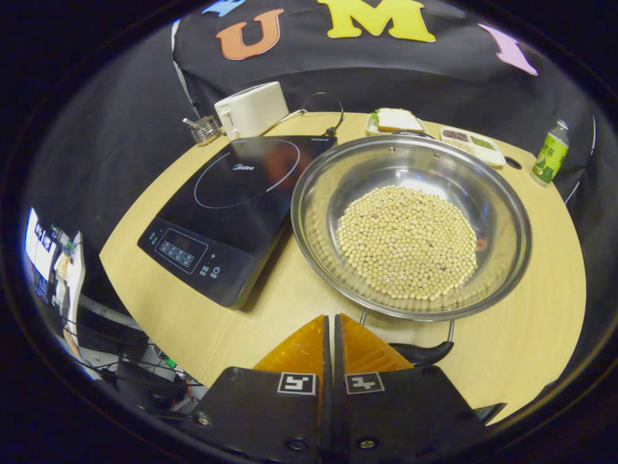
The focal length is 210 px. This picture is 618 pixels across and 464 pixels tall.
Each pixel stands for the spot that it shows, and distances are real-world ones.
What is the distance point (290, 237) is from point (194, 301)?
179mm

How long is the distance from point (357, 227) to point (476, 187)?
7.73 inches

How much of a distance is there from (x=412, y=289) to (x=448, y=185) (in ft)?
0.630

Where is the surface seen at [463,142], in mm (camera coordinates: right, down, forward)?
(362, -252, 350)

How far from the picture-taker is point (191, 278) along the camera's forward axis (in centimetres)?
21.5

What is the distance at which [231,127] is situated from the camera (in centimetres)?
47.7

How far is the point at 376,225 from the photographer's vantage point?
259 mm

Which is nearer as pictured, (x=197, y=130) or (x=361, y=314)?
(x=361, y=314)

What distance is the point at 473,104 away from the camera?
386 millimetres

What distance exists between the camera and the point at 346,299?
22.1 centimetres

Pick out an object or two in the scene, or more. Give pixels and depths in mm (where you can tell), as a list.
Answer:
- small wire holder (205,129)
- white toaster (252,109): 451 mm
- wide steel pot (365,169): 286 mm
- sandwich plate (398,118): 407 mm
- black induction cooktop (237,193): 294 mm
- green bottle (549,154)

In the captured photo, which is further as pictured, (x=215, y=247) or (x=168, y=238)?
(x=168, y=238)

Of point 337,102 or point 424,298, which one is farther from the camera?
point 337,102

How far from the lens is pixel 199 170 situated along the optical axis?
373 millimetres

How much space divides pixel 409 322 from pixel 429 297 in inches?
1.51

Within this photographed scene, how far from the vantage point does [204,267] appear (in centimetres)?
22.2

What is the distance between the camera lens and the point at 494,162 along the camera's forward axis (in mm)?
294

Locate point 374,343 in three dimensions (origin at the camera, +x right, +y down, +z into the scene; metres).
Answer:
(0.036, 0.073, 0.098)
